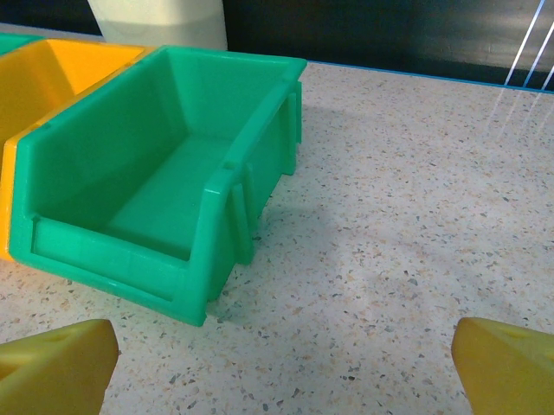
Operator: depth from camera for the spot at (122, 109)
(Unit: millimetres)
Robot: 229 mm
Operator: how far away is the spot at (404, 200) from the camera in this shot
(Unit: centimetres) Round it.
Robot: 25 cm
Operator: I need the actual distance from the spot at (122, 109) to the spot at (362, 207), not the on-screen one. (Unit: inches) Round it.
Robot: 7 in
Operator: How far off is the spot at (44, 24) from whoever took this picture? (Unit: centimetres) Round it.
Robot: 62 cm
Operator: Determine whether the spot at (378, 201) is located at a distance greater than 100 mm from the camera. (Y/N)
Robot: Y
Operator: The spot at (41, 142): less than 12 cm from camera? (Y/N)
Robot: N
